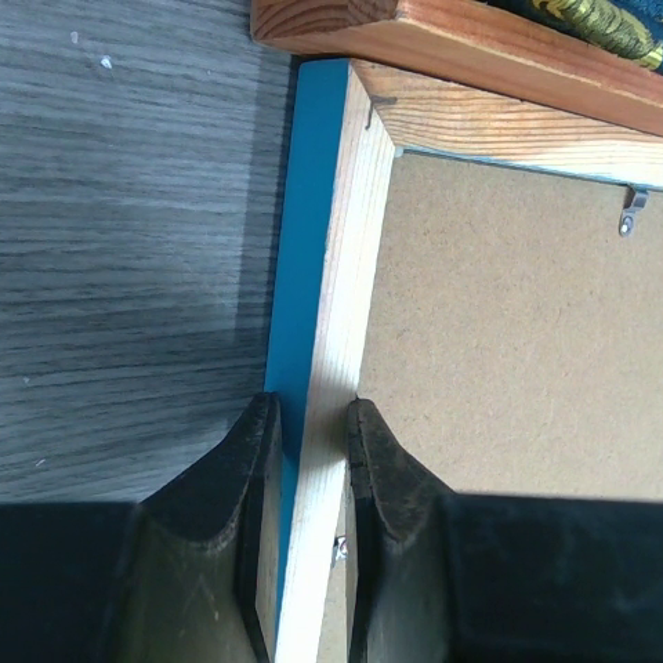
**Question:** Where's the metal clip @ (638, 196) relative to the claw, left or right?
**Answer:** right

**Question:** After a 20 cm push forward along its pointing axis, is the end effector still shy of the metal clip @ (638, 196)? Write 1 for yes and 0 for no.
**Answer:** 0

